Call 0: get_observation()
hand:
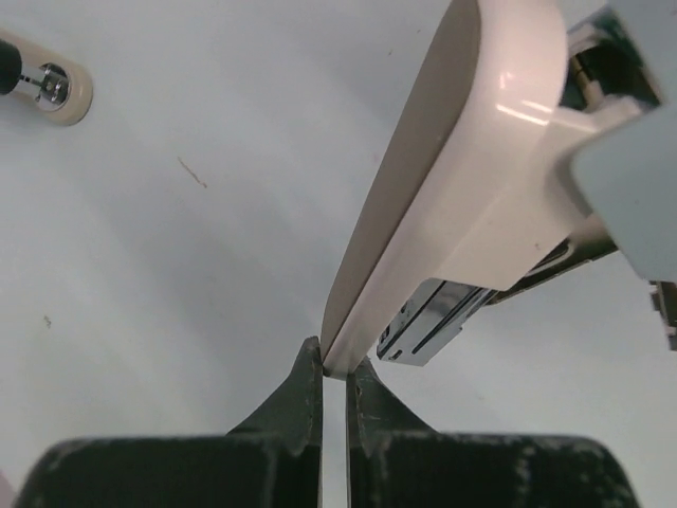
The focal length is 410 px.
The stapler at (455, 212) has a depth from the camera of 6.2 cm.
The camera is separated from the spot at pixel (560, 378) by 19.1 cm.
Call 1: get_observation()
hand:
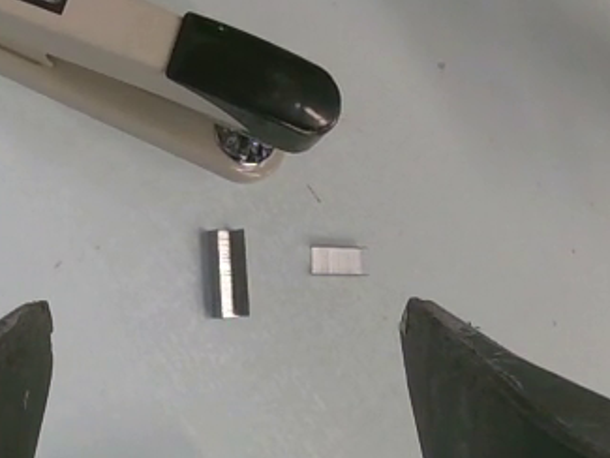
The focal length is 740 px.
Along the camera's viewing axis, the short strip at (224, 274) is 29.7 cm out.
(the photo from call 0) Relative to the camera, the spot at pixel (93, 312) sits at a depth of 25.1 cm.
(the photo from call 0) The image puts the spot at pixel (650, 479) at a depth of 18.7 cm.
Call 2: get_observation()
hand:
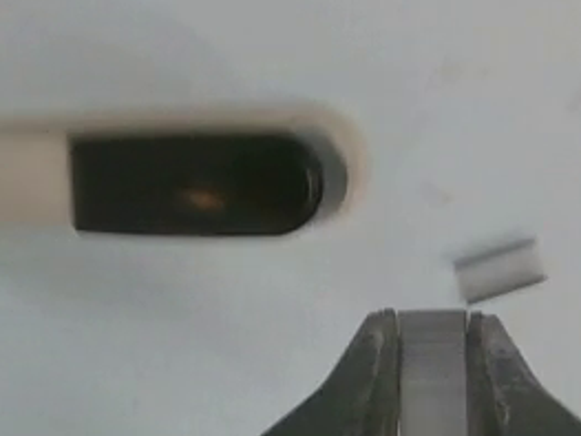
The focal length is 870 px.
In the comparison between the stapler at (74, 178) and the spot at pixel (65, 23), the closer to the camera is the stapler at (74, 178).
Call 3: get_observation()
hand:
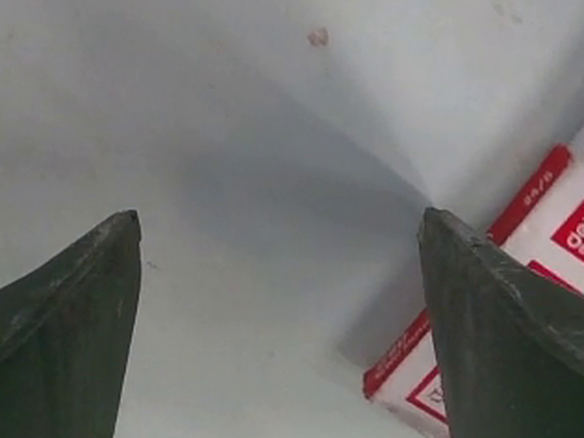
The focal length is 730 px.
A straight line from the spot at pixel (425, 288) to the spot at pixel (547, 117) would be 4.4 cm long.
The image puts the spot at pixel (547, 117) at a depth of 14.1 cm.
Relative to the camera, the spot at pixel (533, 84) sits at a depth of 13.9 cm.
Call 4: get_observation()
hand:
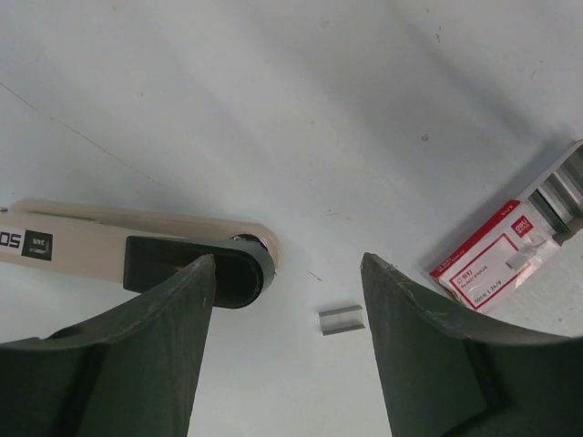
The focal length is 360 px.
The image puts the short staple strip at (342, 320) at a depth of 22.1 cm.
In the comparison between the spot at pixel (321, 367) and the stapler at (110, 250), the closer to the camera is the stapler at (110, 250).
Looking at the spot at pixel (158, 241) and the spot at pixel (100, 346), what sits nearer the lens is the spot at pixel (100, 346).
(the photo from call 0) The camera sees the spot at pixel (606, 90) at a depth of 5.8 cm.
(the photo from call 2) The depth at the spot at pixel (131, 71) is 27.6 cm.
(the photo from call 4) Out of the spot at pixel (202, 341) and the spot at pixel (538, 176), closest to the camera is the spot at pixel (202, 341).
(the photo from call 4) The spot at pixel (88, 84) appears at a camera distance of 19.8 cm.
